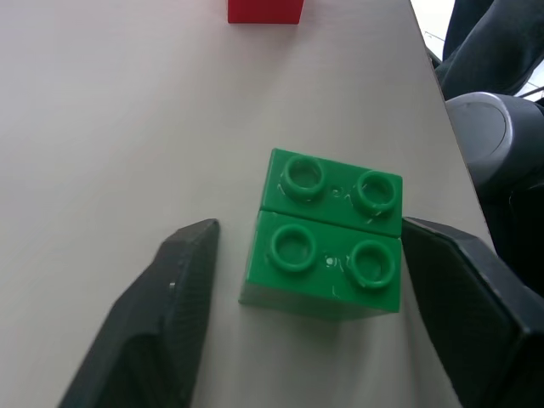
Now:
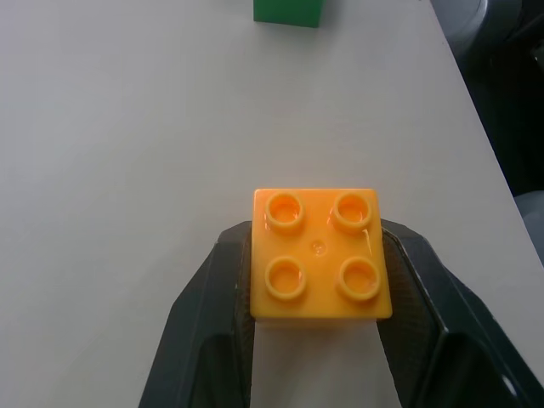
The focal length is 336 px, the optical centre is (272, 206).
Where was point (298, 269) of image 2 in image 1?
moved
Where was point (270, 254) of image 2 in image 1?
moved
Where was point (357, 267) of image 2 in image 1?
moved
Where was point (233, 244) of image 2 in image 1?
on the gripper
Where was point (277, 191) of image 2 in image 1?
moved
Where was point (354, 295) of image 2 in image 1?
moved
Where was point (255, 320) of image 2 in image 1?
on the gripper
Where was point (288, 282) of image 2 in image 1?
moved
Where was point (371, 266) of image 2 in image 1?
moved
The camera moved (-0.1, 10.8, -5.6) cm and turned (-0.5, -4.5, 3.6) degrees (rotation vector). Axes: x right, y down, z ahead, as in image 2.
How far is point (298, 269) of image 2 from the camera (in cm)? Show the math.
Same point in image 1: it moved, so can't triangulate
Depth by eye: about 7.9 cm
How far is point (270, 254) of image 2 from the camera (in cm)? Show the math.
Same point in image 1: it moved, so can't triangulate
Depth by eye: about 8.2 cm
